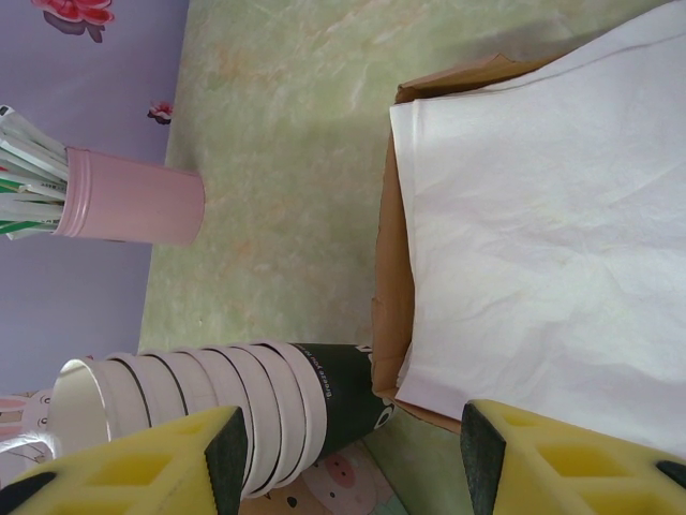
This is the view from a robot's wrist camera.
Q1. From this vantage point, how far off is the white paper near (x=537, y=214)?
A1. 22.7 centimeters

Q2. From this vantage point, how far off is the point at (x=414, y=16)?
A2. 33.4 centimeters

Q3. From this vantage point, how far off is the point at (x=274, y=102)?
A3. 45.8 centimeters

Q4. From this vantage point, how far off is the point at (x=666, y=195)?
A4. 18.9 centimeters

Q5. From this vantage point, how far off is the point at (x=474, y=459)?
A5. 8.5 centimeters

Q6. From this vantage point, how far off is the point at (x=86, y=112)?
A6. 62.0 centimeters

